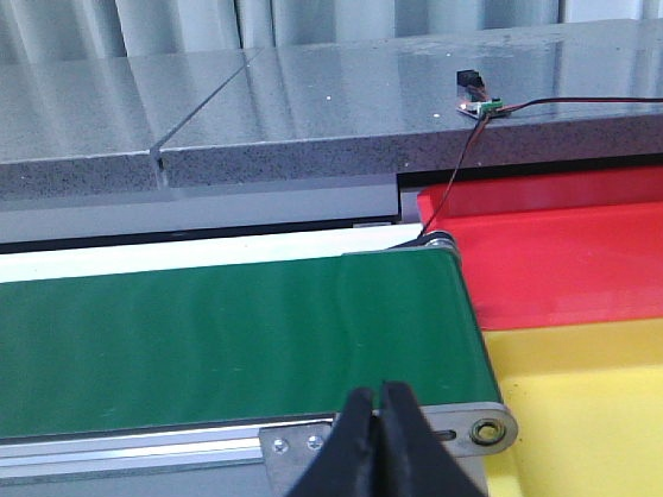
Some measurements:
L/R offset from the fingertips to the yellow tray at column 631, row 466 (centimetres; use signs: + is left): -12.9
depth to the yellow tray (centimetres): 30.6
Tool tip up/down in camera frame to the yellow tray: down
